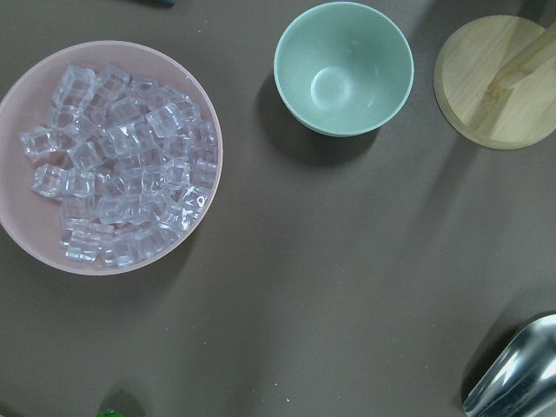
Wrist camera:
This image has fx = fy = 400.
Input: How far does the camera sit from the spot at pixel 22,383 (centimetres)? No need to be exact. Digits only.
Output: 40
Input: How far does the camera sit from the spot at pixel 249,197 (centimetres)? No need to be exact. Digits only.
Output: 43
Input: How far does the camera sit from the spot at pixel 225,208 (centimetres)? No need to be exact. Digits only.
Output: 43
